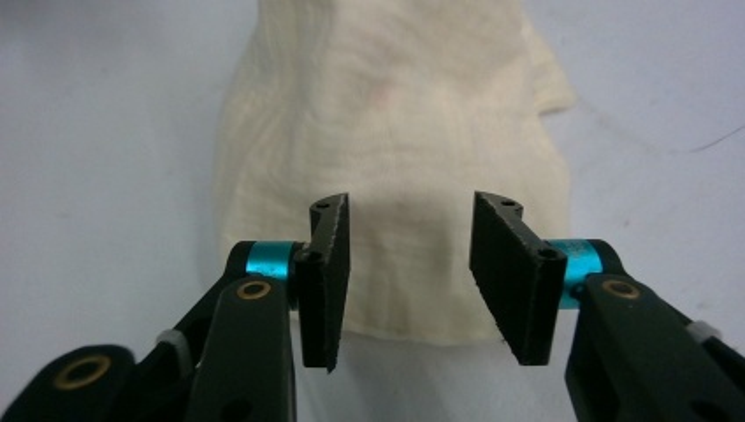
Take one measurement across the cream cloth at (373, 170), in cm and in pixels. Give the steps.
Actual size ≈ 14.2 cm
Endpoints: (217, 167), (566, 174)
Size in pixels = √((566 − 217)² + (174 − 167)²) = 349 px
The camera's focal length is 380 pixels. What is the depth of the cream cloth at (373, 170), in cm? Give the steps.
Distance = focal length × actual size ÷ size in pixels = 380 × 14.2 ÷ 349 = 15.5 cm
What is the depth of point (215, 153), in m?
0.16
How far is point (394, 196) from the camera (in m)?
0.13
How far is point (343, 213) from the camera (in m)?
0.09
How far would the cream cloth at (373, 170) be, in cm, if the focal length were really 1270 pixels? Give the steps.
Distance = focal length × actual size ÷ size in pixels = 1270 × 14.2 ÷ 349 = 51.7 cm
